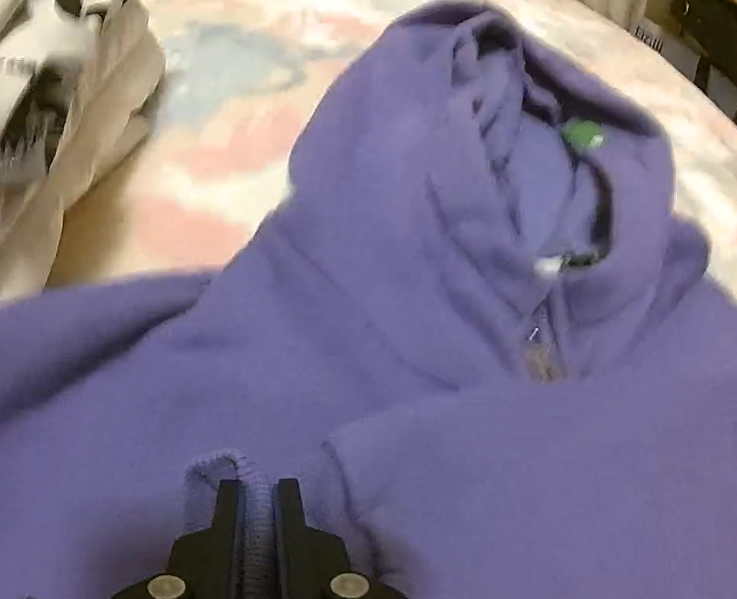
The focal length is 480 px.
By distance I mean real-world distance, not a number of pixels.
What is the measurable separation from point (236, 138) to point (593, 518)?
216 mm

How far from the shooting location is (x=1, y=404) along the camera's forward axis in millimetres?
105

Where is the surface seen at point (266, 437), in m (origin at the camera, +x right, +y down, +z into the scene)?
(-0.028, 0.038, 0.126)

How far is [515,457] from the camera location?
0.14 meters

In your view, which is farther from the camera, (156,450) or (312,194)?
(312,194)

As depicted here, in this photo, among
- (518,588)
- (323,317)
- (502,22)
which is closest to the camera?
(518,588)

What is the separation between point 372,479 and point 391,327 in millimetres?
55

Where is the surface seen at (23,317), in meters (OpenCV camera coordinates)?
(-0.099, 0.002, 0.114)

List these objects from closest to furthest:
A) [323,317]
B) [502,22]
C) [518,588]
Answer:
[518,588], [323,317], [502,22]

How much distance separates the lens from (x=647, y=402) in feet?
0.55

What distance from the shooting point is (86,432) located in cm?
11.5

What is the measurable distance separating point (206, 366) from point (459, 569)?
3.71 inches

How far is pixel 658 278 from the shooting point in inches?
7.84

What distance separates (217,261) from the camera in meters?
0.17

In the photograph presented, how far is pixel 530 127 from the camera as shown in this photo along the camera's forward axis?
11.27 inches

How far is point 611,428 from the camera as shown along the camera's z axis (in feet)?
0.51

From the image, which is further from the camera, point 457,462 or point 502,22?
point 502,22

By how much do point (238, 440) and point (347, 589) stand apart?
6.4cm

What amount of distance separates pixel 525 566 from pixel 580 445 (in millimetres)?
48

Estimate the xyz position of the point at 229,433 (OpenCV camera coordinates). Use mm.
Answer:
(-38, 37, 125)

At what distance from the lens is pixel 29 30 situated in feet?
0.34

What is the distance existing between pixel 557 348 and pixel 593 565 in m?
0.08

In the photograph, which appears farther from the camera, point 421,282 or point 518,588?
point 421,282
